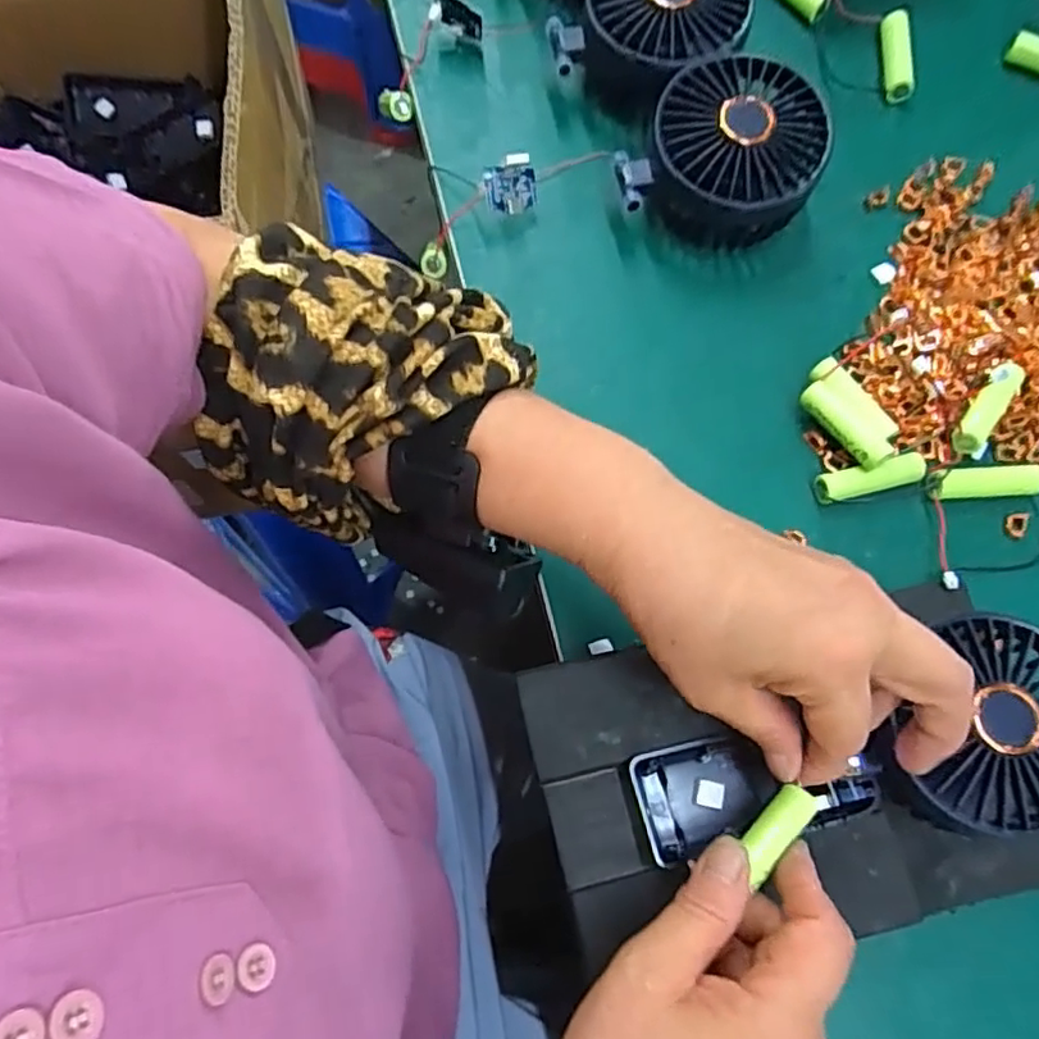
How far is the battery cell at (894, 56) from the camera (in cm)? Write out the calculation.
Edges: (892, 10), (899, 104)
Actual size ≈ 5.3 cm
Apparent size = √((899 − 892)² + (104 − 10)²) = 94 px
Focal length ≈ 730 px
Depth = focal length × actual size ÷ apparent size = 730 × 5.3 ÷ 94 = 41.2 cm
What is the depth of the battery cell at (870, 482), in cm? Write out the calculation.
Edges: (814, 493), (927, 464)
Actual size ≈ 5.6 cm
Apparent size = √((927 − 814)² + (493 − 464)²) = 117 px
Depth = focal length × actual size ÷ apparent size = 730 × 5.6 ÷ 117 = 34.9 cm
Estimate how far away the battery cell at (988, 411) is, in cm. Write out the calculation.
Edges: (1015, 363), (959, 457)
Actual size ≈ 5.4 cm
Apparent size = √((1015 − 959)² + (457 − 363)²) = 109 px
Depth = focal length × actual size ÷ apparent size = 730 × 5.4 ÷ 109 = 36.2 cm
